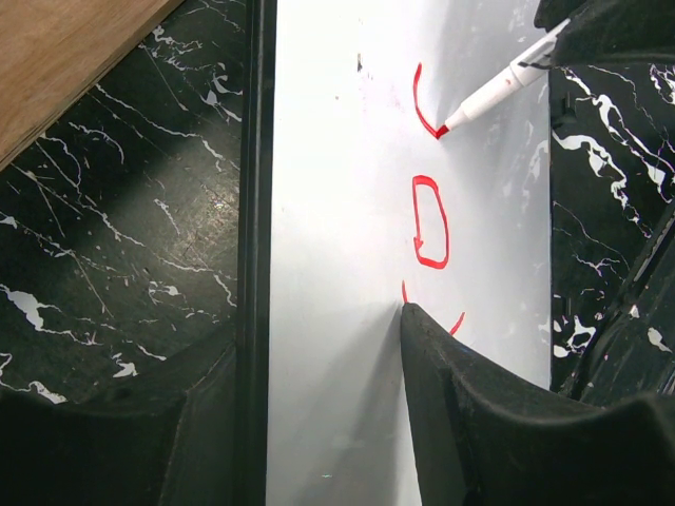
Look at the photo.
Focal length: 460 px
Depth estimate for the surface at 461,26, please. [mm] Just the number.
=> 190
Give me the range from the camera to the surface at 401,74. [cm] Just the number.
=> 15.0
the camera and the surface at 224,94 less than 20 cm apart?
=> Nope.
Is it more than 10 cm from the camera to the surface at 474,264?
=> Yep.
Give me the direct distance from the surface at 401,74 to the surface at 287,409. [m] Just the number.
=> 0.111
